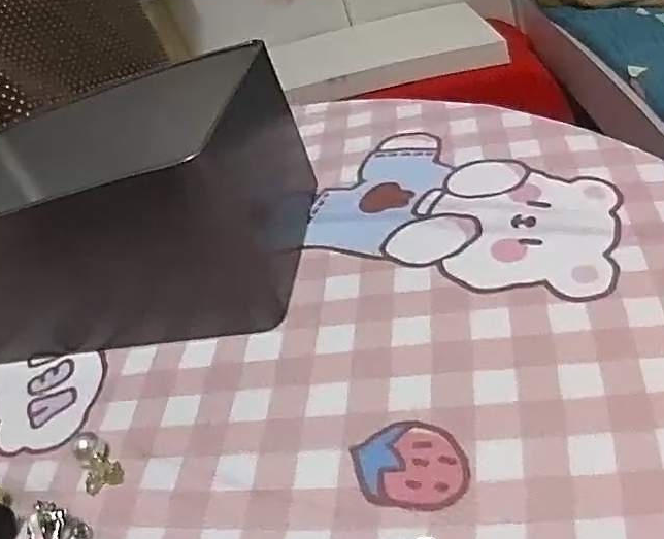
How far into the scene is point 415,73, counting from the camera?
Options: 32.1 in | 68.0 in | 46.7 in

46.7 in

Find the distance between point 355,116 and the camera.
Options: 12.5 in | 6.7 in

12.5 in

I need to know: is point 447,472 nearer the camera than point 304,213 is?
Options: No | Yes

Yes

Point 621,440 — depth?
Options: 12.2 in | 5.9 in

5.9 in

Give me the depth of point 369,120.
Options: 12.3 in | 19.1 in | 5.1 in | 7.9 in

12.3 in

